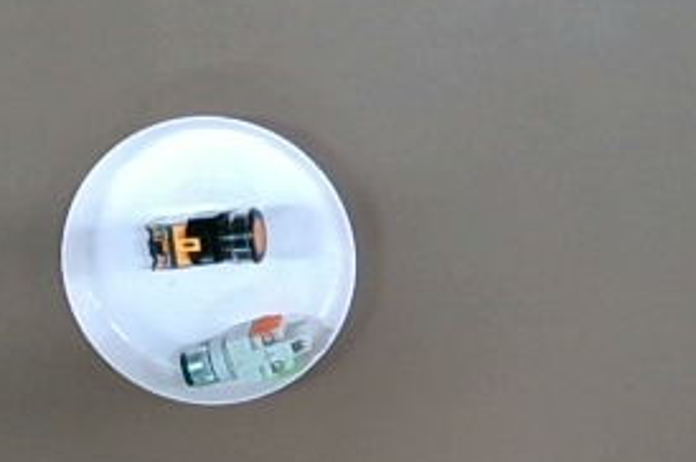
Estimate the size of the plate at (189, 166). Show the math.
Physical size ~ 18.3 cm
Edges: (62, 261), (354, 261)
Size in pixels = 354 - 62 = 292 px
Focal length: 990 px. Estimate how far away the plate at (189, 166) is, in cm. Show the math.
Distance from the camera = focal length * physical size / size in pixels = 990 * 18.3 / 292 = 62.0 cm
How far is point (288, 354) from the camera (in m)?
0.612
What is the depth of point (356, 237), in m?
0.630
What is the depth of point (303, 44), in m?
0.610
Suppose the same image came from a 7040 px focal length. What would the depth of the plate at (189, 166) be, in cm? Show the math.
Distance from the camera = focal length * physical size / size in pixels = 7040 * 18.3 / 292 = 441.2 cm
